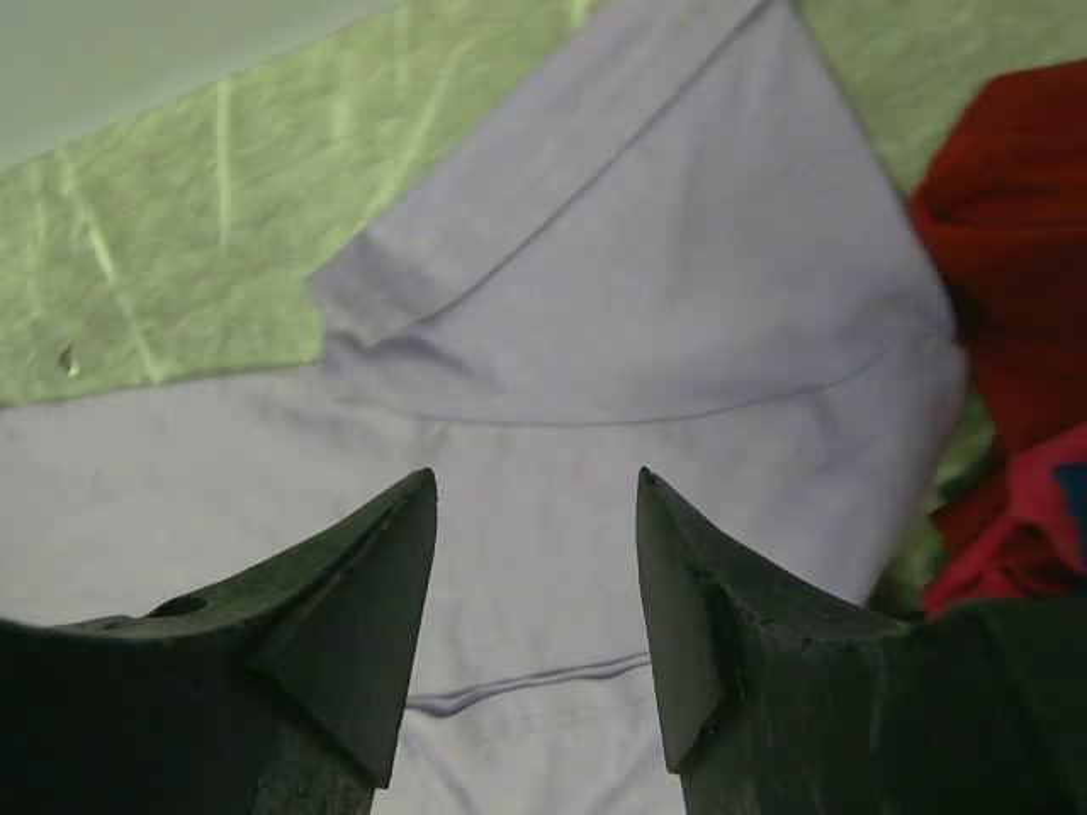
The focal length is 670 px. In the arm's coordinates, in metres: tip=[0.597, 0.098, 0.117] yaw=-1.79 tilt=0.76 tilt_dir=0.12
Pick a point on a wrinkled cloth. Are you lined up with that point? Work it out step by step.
Wrinkled cloth: at (997, 207)
Spot straight below the gripper: (624, 414)
Offset right in the picture ≈ 0.109 m
Offset up in the picture ≈ 0.067 m
Picture right, in the arm's axes = (cos(yaw), sin(yaw)) = (cos(-1.79), sin(-1.79)) = (-0.217, -0.976)
Picture up, in the arm's axes = (-sin(yaw), cos(yaw)) = (0.976, -0.217)
Move = offset right × picture right + offset up × picture up = 0.109 × (-0.217, -0.976) + 0.067 × (0.976, -0.217) = (0.042, -0.121) m
New position = tip + move = (0.597, 0.098) + (0.042, -0.121) = (0.639, -0.023) m
Distance to move = √(0.042² + (-0.121)²) = 0.128 m
Lined up (within 0.02 m)? 0.128 ≥ 0.02, so no
